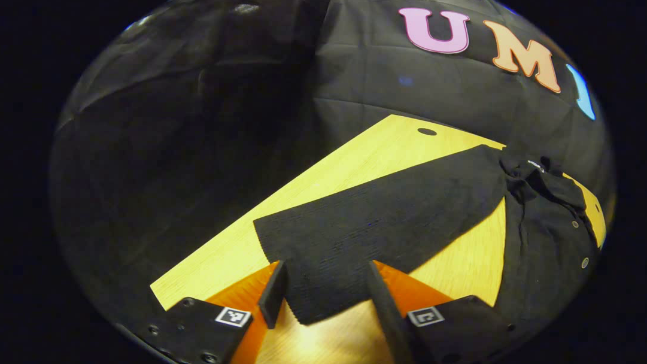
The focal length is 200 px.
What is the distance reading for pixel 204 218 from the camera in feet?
1.369

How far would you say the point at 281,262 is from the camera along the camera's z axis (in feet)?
0.403

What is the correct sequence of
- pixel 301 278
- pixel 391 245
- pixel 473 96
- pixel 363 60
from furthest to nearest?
pixel 363 60 > pixel 473 96 > pixel 391 245 > pixel 301 278

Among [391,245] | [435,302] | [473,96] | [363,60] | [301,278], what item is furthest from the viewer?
[363,60]

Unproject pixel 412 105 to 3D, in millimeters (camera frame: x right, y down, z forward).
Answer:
(364, -365, 668)

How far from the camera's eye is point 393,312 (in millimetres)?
63

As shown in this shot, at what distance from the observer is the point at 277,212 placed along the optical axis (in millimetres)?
176

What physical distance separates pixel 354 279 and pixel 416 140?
328 millimetres

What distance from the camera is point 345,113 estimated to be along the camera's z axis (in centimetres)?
81.8

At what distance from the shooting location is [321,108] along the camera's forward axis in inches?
33.16

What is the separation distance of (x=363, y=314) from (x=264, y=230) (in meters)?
0.111

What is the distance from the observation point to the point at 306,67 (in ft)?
2.185

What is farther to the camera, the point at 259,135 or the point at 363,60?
the point at 363,60

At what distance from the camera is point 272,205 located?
0.609 feet

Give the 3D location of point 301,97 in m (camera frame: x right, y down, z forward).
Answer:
(-0.093, -0.397, 0.711)

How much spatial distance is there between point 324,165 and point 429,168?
0.493 ft

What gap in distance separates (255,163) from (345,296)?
21.25 inches

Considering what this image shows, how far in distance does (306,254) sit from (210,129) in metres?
0.402

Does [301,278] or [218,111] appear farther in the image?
[218,111]

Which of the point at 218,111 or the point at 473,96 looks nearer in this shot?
the point at 218,111

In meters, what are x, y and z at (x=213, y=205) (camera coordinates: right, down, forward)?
(-0.290, 0.069, 0.440)

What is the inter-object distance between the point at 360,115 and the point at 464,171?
65.2cm

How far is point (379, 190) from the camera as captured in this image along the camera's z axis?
0.203 meters
